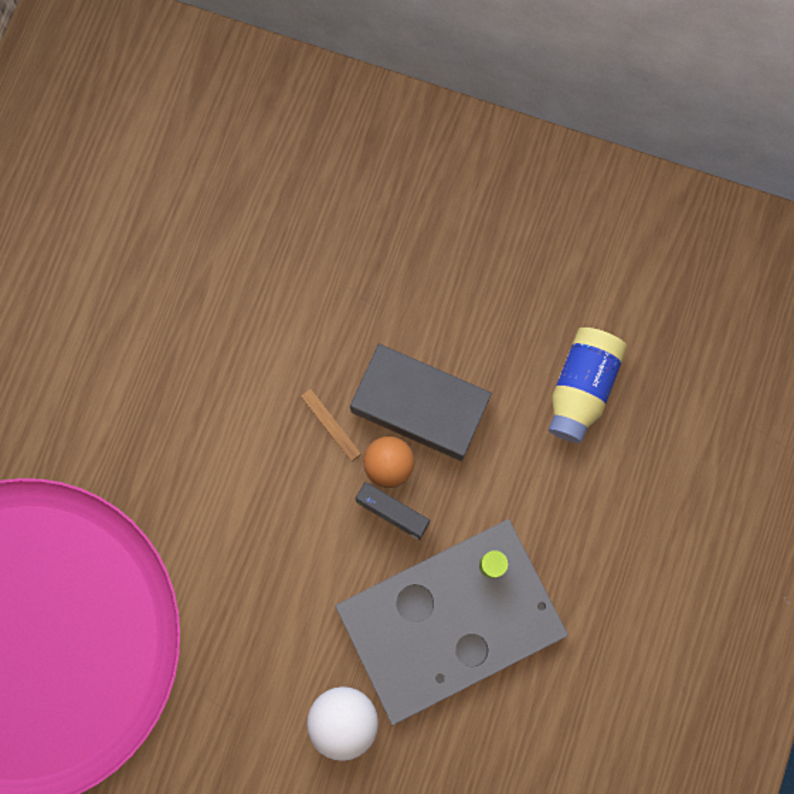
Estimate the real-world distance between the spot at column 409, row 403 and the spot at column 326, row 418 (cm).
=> 8
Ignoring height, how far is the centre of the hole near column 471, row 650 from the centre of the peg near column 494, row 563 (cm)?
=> 7
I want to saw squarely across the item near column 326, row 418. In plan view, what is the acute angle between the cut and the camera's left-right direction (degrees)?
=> 38
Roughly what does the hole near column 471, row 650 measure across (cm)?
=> 3
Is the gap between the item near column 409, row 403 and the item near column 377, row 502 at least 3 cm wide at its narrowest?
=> yes
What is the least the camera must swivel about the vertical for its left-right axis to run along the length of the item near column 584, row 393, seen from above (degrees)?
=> 68
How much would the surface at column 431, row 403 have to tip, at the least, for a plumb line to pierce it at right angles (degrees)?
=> 0
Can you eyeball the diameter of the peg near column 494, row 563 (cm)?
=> 2
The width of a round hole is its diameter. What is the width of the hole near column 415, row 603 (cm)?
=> 3
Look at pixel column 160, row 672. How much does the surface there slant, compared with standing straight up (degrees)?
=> 65
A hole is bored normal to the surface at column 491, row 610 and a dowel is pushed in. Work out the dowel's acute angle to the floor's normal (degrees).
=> 0
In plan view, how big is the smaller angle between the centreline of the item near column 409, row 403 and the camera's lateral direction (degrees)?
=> 24
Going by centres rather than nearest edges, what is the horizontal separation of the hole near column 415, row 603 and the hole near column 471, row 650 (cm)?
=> 6
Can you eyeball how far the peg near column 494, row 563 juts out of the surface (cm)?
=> 4
